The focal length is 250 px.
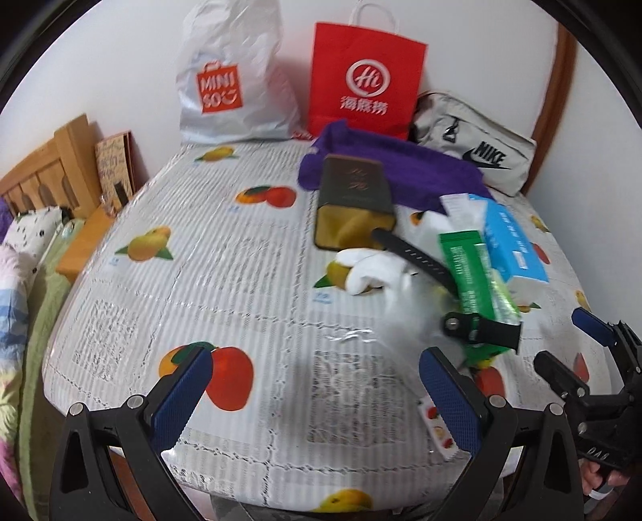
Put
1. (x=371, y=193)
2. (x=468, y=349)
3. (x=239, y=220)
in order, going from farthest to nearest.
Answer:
(x=239, y=220) → (x=371, y=193) → (x=468, y=349)

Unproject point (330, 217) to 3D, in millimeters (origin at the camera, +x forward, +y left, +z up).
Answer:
(234, -13, 60)

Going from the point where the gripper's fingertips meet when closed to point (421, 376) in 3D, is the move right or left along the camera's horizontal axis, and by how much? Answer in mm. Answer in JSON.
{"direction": "right", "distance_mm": 50}

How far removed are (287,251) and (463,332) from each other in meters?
0.193

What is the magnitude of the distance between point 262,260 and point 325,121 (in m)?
0.384

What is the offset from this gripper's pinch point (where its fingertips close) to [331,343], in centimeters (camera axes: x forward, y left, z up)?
(7.2, -1.2, -2.0)

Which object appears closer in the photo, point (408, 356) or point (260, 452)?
point (260, 452)

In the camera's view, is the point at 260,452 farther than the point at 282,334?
No

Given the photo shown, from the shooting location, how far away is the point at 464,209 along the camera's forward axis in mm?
224

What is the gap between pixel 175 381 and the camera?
0.074 meters

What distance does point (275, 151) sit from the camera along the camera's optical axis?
0.415 meters

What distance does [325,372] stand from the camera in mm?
186

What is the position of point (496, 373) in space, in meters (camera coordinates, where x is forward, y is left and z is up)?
(0.190, -0.185, -0.098)

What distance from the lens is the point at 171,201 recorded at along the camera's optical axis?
30.3cm

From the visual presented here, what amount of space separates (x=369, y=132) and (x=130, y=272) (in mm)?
487

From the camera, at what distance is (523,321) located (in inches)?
9.13

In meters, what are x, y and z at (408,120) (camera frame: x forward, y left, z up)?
(0.431, -0.200, 0.347)

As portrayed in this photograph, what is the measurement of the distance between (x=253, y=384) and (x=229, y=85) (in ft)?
1.472

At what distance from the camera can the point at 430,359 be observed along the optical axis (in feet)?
0.316

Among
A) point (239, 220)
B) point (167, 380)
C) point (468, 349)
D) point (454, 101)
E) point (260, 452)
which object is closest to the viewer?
point (167, 380)

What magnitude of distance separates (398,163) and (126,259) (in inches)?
19.13

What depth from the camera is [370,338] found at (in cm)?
20.8

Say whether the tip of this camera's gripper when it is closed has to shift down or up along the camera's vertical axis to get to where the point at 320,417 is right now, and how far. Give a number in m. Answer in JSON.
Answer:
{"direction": "down", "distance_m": 0.070}

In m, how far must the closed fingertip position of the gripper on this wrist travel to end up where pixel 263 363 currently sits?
0.078

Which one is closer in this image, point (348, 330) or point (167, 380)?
point (167, 380)

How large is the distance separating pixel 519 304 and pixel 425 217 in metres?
0.181

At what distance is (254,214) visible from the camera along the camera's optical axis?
0.972 ft
